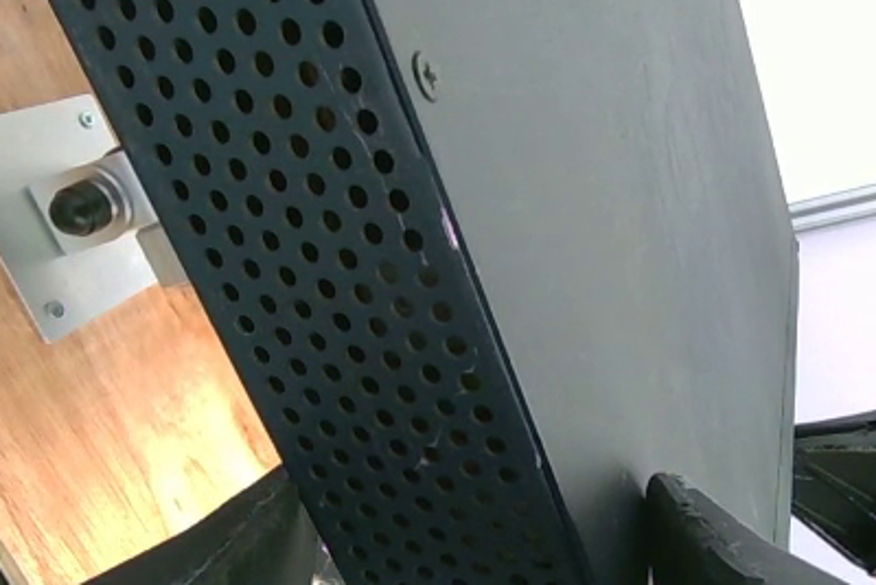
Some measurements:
How far to the left or right of where the gripper is pointing is the metal bracket at (14, 161)?
A) 22.3 centimetres right
B) 22.3 centimetres left
B)
Along the approach vector, what's the offset from the TCP to the metal bracket at (14, 161)?
A) 24.8 centimetres
B) 51.5 centimetres
C) 12.0 centimetres
D) 5.8 centimetres
A)
